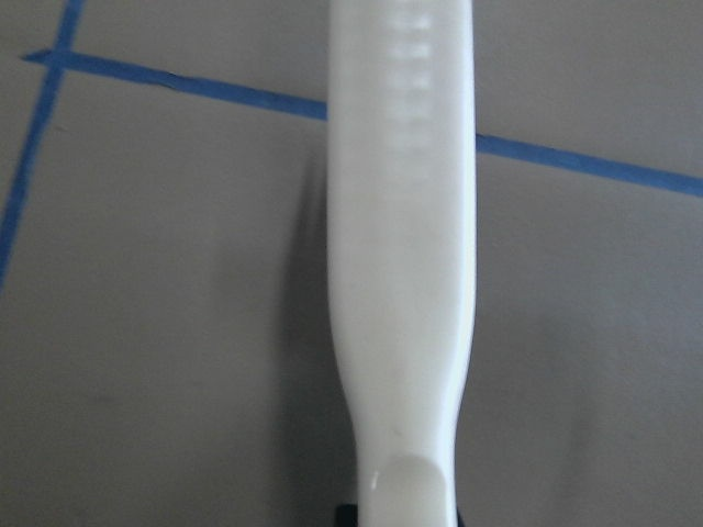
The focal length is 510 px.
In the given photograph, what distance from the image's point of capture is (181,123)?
0.27 metres

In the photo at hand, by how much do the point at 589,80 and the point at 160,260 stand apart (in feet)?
0.83

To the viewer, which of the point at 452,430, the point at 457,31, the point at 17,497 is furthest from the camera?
the point at 17,497

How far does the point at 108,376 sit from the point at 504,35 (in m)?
0.28

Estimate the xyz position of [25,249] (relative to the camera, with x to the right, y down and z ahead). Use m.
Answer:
(-0.171, -0.006, 0.265)

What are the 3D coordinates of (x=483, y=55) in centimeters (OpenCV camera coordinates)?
(7.2, -11.4, 28.0)

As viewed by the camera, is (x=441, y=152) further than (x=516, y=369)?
No

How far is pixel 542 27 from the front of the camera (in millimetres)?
283

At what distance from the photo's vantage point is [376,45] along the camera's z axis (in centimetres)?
16.6

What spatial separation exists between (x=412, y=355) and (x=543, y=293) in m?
0.15

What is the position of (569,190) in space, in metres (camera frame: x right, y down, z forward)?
(0.118, -0.039, 0.276)

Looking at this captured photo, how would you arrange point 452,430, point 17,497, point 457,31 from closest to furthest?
1. point 452,430
2. point 457,31
3. point 17,497

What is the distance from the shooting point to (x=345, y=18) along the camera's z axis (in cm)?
16.9

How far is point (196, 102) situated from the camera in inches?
10.75

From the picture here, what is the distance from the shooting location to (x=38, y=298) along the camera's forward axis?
263 millimetres

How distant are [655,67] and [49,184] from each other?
336 mm

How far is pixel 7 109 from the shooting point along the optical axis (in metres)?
0.27

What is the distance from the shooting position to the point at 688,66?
0.28 metres

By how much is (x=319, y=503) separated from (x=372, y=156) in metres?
0.19

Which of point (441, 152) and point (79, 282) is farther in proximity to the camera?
point (79, 282)

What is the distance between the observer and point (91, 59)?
0.27 meters

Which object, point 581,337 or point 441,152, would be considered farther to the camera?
point 581,337

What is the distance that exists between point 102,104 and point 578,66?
0.26 m
